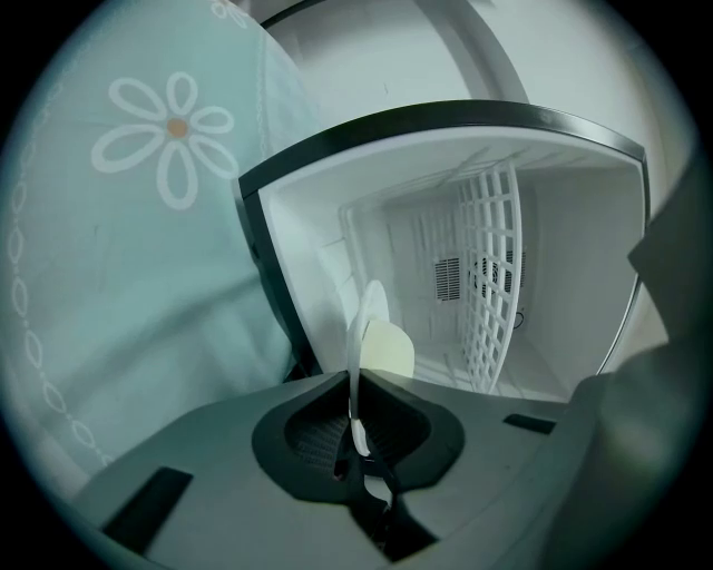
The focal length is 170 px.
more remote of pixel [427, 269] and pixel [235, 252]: pixel [427, 269]
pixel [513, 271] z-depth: 134 mm
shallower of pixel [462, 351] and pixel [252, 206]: pixel [252, 206]
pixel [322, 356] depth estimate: 176 mm
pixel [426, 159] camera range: 108 mm
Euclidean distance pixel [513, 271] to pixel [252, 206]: 251 mm
